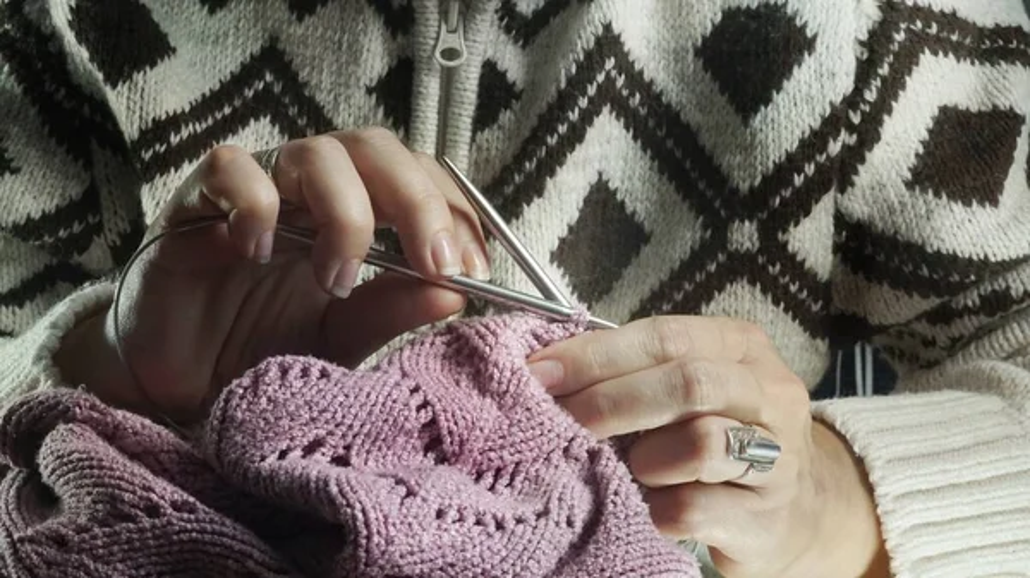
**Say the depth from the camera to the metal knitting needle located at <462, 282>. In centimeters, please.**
around 50.7 cm

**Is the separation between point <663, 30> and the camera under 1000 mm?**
yes

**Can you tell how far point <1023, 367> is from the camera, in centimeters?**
around 64.7 cm

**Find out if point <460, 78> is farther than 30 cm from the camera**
yes

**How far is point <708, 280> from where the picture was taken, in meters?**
around 0.647 m

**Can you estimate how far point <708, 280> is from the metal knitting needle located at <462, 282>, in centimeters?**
around 17.0 cm

